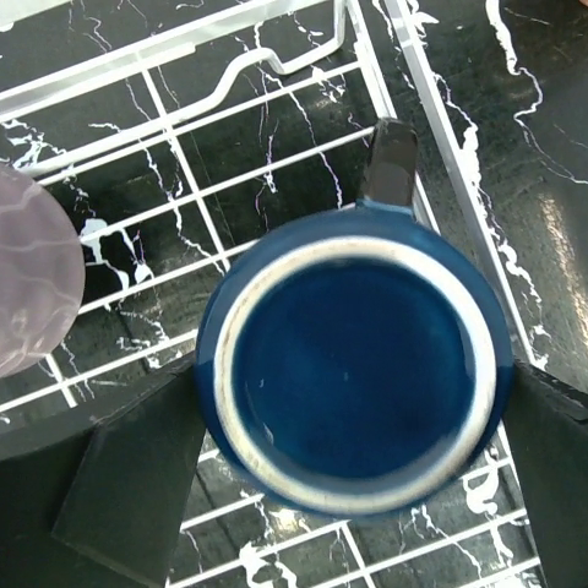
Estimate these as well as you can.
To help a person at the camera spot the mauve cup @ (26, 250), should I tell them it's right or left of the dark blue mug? left
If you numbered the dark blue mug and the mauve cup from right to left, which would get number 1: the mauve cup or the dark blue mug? the dark blue mug
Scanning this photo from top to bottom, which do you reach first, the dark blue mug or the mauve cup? the mauve cup
